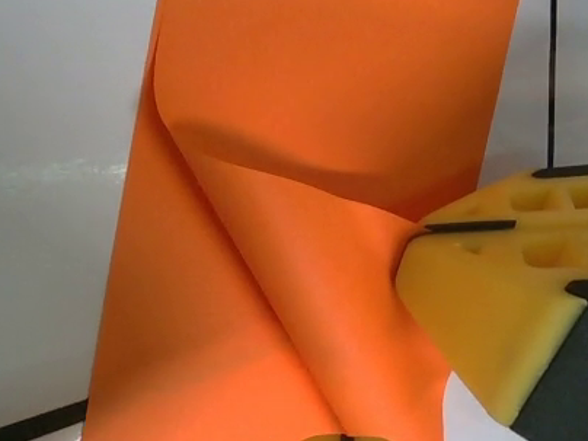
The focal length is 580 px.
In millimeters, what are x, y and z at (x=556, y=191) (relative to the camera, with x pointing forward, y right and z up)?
(127, 60, 7)

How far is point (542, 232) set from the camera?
11.5cm

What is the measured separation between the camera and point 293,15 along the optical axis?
0.401 feet

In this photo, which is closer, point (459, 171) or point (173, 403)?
point (173, 403)

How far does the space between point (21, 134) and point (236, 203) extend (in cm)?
3.6

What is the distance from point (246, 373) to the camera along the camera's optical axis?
0.402 ft

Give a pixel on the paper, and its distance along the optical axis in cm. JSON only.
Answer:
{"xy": [313, 121], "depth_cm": 12.8}

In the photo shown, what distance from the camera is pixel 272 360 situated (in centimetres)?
12.6

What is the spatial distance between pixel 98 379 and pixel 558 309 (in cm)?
8.2

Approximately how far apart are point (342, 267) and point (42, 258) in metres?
0.055

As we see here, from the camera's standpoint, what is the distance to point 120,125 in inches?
4.05

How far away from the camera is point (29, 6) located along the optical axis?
0.306 feet

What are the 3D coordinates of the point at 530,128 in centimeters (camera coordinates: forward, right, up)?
(17.9, 7.5, 2.9)

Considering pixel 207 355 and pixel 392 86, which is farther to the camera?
pixel 392 86

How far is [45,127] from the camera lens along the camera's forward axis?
96 mm

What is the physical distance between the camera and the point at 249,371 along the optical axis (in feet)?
0.403

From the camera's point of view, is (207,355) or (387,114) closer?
(207,355)

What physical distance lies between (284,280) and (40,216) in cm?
4.4
